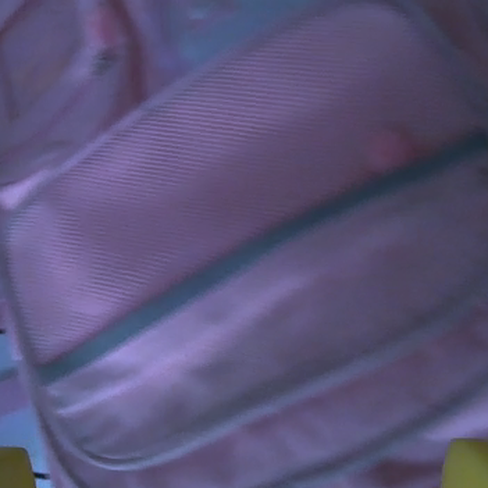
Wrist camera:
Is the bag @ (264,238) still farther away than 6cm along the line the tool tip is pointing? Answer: Yes
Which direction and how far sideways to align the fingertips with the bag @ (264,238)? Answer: 1.4cm to the right
